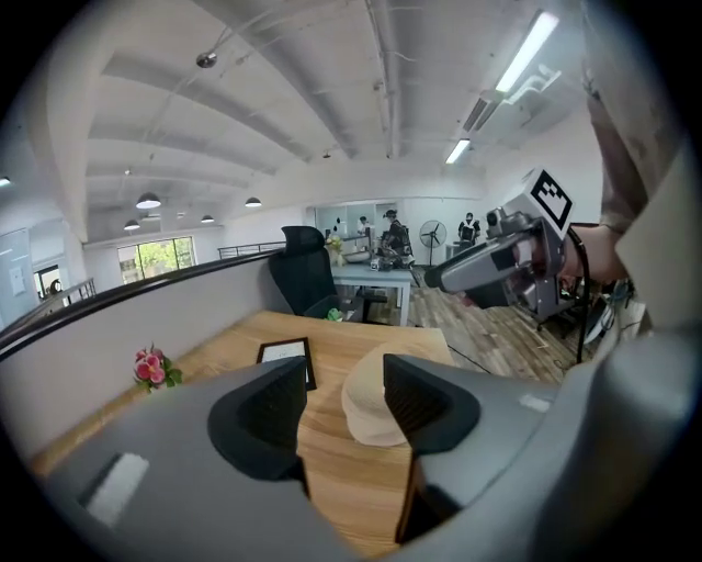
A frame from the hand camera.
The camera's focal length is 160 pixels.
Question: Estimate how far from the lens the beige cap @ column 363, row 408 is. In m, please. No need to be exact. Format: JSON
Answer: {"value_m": 0.2}

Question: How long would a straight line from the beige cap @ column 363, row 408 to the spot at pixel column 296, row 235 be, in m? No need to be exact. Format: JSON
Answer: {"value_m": 0.9}

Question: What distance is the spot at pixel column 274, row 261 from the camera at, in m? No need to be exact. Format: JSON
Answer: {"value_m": 0.8}

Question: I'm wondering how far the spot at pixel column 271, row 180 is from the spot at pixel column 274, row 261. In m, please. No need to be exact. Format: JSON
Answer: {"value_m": 6.3}

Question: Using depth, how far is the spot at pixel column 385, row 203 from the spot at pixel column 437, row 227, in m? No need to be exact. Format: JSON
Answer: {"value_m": 1.8}

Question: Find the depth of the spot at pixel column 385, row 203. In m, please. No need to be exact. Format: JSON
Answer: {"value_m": 4.9}

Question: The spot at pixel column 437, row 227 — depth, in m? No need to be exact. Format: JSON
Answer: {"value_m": 4.5}

